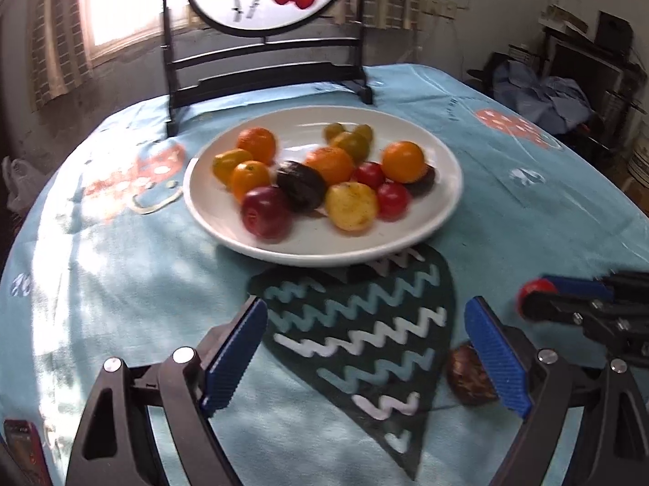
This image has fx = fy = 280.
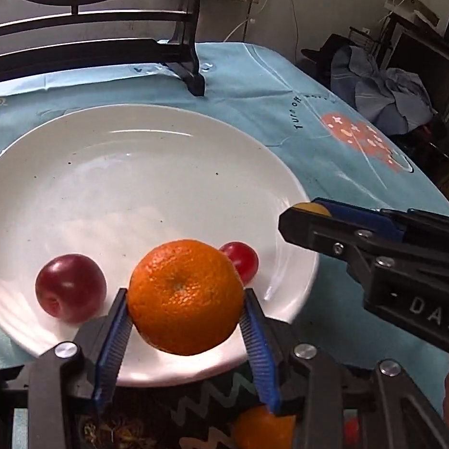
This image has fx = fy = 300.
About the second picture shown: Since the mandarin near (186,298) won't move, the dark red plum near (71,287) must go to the right in the image to meet it.
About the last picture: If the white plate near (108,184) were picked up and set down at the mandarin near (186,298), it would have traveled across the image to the right.
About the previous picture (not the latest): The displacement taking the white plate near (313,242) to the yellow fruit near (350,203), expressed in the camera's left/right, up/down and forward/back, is 2.9cm right, 2.8cm up and 0.9cm back.
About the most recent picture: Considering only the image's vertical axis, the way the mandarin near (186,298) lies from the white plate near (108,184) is down.
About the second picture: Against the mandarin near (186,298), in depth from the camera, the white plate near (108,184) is farther.
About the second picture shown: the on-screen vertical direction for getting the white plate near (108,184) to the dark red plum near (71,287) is down
